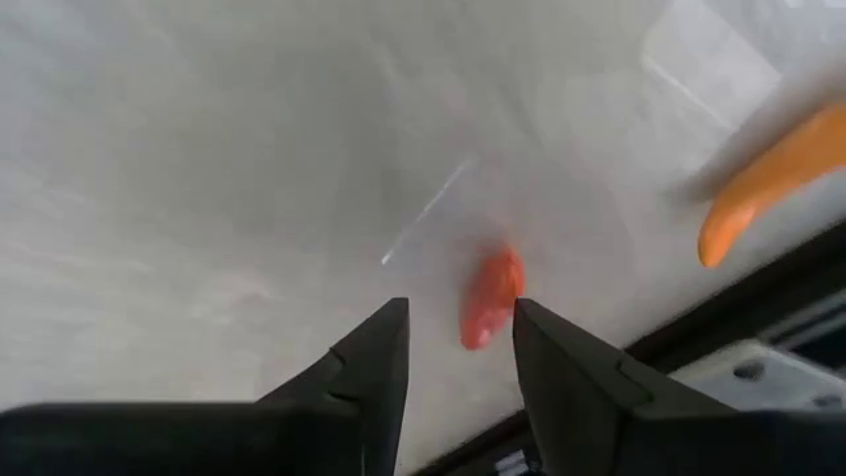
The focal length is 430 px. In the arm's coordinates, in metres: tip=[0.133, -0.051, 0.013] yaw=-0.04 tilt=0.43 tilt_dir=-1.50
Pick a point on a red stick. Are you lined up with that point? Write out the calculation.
Red stick: at (492, 298)
Spot straight below the gripper: (457, 260)
Offset right in the picture ≈ 0.011 m
Offset up in the picture ≈ -0.013 m
Picture right, in the arm's axes = (cos(yaw), sin(yaw)) = (cos(-0.04), sin(-0.04)) = (0.999, -0.040)
Picture up, in the arm's axes = (-sin(yaw), cos(yaw)) = (0.040, 0.999)
Move = offset right × picture right + offset up × picture up = 0.011 × (0.999, -0.040) + (-0.013) × (0.040, 0.999) = (0.010, -0.013) m
Target = tip + move = (0.133, -0.051) + (0.010, -0.013) = (0.143, -0.064) m
Length of the move = √(0.010² + (-0.013)²) = 0.016 m
Lined up (within 0.02 m)? 0.016 < 0.02, so yes
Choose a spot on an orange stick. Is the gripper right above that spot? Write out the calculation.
Orange stick: at (780, 179)
Spot straight below the gripper: (457, 260)
Offset right in the picture ≈ 0.072 m
Offset up in the picture ≈ 0.032 m
Picture right, in the arm's axes = (cos(yaw), sin(yaw)) = (cos(-0.04), sin(-0.04)) = (0.999, -0.040)
Picture up, in the arm's axes = (-sin(yaw), cos(yaw)) = (0.040, 0.999)
Move = offset right × picture right + offset up × picture up = 0.072 × (0.999, -0.040) + 0.032 × (0.040, 0.999) = (0.073, 0.029) m
Target = tip + move = (0.133, -0.051) + (0.073, 0.029) = (0.206, -0.022) m
Length of the move = √(0.073² + 0.029²) = 0.079 m
Lined up (within 0.02 m)? 0.079 ≥ 0.02, so no
